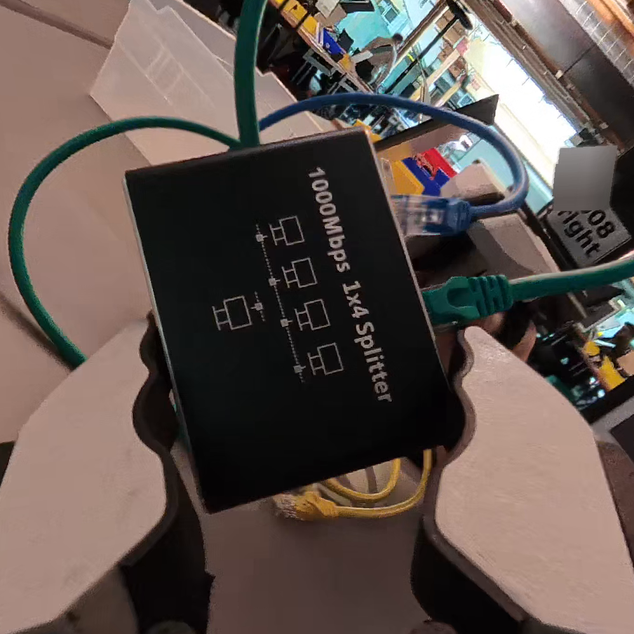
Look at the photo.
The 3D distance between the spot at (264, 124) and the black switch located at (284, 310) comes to 170mm.
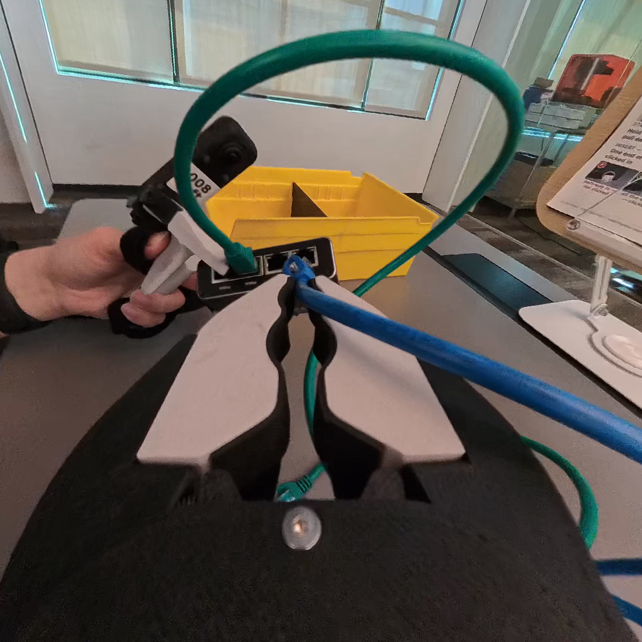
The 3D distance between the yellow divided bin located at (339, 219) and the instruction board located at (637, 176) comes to 318mm.
